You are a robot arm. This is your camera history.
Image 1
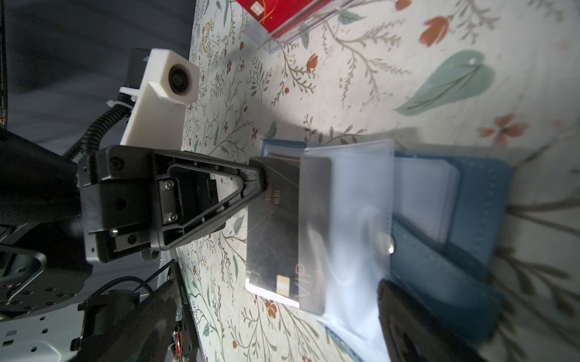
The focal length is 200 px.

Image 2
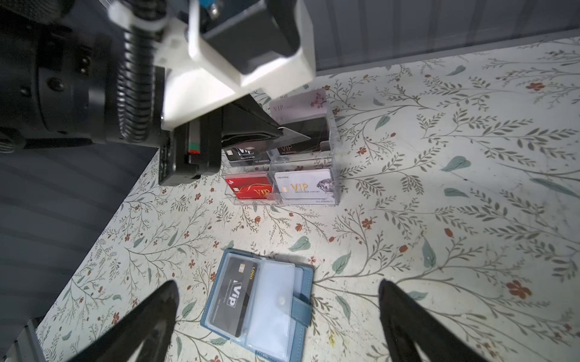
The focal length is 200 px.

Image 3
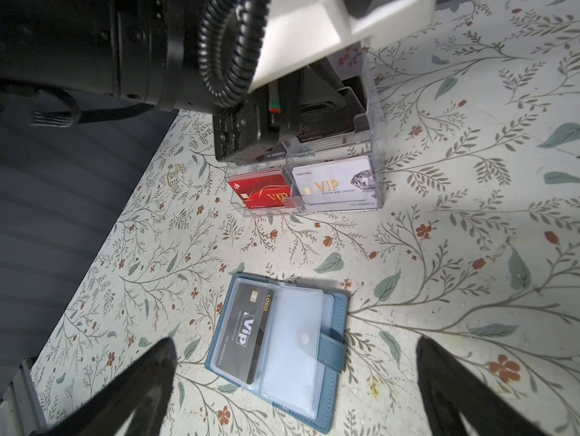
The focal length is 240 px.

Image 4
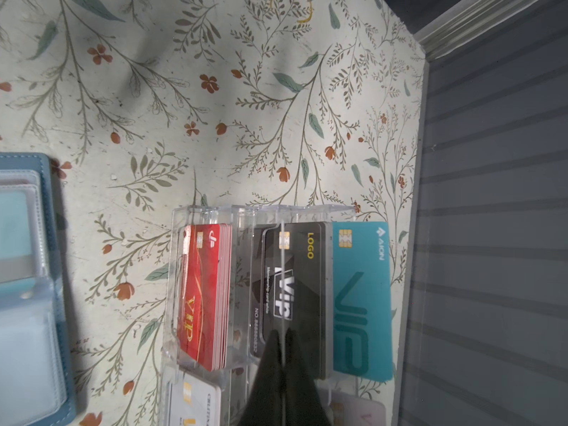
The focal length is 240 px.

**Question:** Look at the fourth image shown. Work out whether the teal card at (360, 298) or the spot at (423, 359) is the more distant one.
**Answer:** The spot at (423, 359).

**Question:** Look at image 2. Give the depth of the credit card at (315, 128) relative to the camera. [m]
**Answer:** 0.278 m.

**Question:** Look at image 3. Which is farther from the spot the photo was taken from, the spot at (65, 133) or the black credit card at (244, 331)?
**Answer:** The spot at (65, 133).

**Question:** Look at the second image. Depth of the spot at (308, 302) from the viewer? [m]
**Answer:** 0.252 m.

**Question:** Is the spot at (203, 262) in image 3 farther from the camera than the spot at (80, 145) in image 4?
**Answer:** Yep.

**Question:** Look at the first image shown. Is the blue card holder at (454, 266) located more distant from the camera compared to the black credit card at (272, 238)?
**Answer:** Nope.

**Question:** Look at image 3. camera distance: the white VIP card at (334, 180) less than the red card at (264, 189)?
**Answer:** Yep.

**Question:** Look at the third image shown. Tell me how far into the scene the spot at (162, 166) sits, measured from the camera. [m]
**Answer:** 0.571 m.

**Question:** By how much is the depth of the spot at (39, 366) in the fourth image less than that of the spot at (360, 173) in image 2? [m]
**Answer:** 0.173 m.

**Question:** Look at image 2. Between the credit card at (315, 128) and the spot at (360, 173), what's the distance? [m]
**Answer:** 0.100 m.

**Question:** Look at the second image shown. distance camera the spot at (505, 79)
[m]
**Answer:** 0.285 m.

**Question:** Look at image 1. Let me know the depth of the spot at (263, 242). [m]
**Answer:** 0.143 m.

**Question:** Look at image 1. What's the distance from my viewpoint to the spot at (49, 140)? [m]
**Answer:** 0.450 m.

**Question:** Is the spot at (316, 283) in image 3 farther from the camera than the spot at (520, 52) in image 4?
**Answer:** Nope.

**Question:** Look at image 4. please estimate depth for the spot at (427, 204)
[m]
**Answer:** 0.408 m.

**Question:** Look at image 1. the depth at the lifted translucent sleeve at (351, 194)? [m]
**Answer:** 0.103 m.

